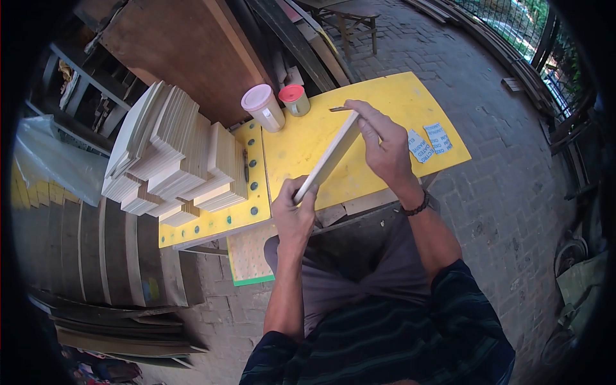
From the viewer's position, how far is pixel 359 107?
249 millimetres

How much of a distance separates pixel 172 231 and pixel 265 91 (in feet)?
2.097

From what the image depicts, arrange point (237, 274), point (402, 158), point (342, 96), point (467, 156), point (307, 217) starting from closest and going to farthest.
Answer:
point (402, 158), point (307, 217), point (467, 156), point (342, 96), point (237, 274)

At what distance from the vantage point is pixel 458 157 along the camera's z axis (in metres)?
0.435

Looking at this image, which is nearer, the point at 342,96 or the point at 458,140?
the point at 458,140

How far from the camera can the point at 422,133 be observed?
1.602 ft

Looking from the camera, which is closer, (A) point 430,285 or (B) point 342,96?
(A) point 430,285

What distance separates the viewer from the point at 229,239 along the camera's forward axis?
957 millimetres

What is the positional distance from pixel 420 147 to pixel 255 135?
53.8cm

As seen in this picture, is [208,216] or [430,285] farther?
[208,216]

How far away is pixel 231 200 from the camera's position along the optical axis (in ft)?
1.820

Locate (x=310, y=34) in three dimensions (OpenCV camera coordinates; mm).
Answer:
(-10, -481, 454)

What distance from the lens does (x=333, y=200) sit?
0.506 metres

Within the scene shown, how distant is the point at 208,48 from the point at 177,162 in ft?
0.985

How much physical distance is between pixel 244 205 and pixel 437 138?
61.0 centimetres

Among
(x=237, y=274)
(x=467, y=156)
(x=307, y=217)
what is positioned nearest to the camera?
(x=307, y=217)

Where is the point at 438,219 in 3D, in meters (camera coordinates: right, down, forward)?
(0.205, 0.042, 0.275)

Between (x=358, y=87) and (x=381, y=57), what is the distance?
1.107m

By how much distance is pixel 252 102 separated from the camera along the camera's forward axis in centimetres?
50.4

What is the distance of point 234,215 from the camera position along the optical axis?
57.6 centimetres

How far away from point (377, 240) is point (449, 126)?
26.85 inches

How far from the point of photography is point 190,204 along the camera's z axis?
1.926ft

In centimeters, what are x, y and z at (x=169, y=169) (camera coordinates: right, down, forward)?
(-31.1, -5.1, 34.1)
